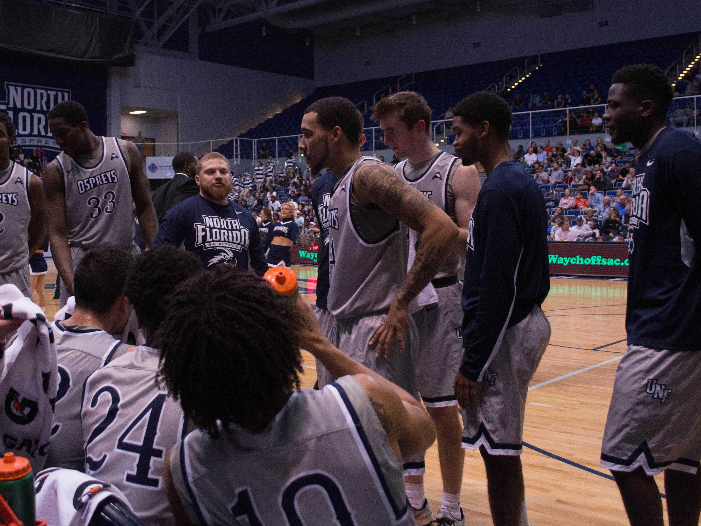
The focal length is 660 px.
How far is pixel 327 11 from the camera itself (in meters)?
26.3

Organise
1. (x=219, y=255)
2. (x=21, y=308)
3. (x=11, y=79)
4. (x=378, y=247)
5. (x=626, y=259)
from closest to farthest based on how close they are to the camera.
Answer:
(x=21, y=308)
(x=378, y=247)
(x=219, y=255)
(x=626, y=259)
(x=11, y=79)

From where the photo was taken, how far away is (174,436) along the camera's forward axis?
1636mm

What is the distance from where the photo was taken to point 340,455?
1.24 metres

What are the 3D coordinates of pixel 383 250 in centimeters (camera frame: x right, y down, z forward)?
(14, -5, 277)

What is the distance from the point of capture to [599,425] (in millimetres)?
4454

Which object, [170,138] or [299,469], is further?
[170,138]

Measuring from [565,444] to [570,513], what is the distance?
41.0 inches

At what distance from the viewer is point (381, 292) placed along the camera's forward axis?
277cm

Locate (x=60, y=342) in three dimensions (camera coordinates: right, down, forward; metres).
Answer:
(-0.91, 0.25, 2.08)

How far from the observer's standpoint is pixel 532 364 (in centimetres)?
248

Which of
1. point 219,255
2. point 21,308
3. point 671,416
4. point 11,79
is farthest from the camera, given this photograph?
point 11,79

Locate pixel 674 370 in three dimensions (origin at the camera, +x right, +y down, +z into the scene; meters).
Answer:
(1.04, 0.34, 2.12)

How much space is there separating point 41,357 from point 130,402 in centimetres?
26

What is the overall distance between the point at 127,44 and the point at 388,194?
80.9 ft

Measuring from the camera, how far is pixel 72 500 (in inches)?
53.1

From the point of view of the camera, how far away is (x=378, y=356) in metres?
2.67

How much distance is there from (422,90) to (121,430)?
26.4 metres

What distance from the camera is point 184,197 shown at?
5.12m

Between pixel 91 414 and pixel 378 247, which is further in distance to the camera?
pixel 378 247

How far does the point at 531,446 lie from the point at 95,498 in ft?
10.6

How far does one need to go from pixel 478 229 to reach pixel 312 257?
14.8 metres

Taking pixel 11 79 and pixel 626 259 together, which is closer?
pixel 626 259
